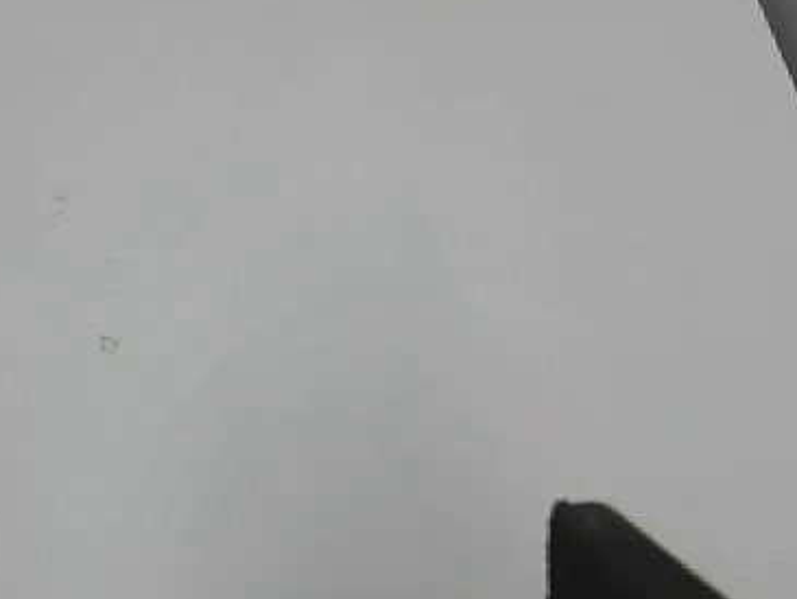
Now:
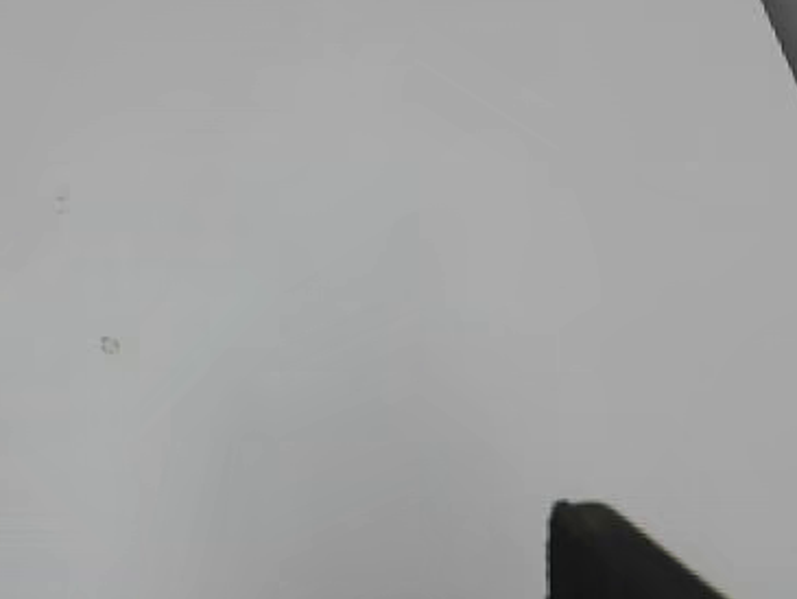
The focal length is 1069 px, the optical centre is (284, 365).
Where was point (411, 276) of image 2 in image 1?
[411, 277]
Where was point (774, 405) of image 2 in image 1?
[771, 407]
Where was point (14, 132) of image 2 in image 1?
[14, 132]
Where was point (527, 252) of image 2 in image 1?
[526, 254]
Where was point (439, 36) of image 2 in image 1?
[439, 38]
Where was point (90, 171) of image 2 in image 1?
[91, 171]
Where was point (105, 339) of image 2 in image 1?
[106, 339]
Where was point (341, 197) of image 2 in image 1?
[341, 199]
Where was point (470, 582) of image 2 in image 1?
[469, 582]
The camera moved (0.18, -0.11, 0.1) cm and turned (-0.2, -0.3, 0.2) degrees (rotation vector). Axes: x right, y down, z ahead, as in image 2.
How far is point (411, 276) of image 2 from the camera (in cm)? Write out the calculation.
In image 1: (411, 277)
Lens distortion: small
Corrected for the turn = (411, 277) rotated by (0.2, 0.3, -0.2) degrees = (416, 273)
Shift in x = 416 - 411 = 5 px, too small to triangulate
Depth ≈ 43.5 cm
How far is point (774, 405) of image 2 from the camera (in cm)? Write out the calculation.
In image 1: (771, 407)
Lens distortion: small
Corrected for the turn = (771, 407) rotated by (0.2, 0.3, -0.2) degrees = (778, 402)
Shift in x = 778 - 774 = 4 px, too small to triangulate
Depth ≈ 40.4 cm
